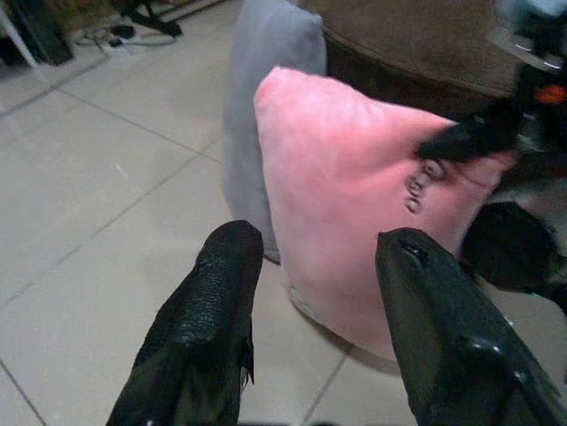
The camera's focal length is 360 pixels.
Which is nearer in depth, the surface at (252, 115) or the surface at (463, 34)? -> the surface at (463, 34)
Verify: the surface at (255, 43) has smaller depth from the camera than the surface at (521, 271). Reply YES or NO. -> NO
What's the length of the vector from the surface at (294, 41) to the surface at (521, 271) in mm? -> ~359 mm
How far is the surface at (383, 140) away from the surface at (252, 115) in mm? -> ~259 mm
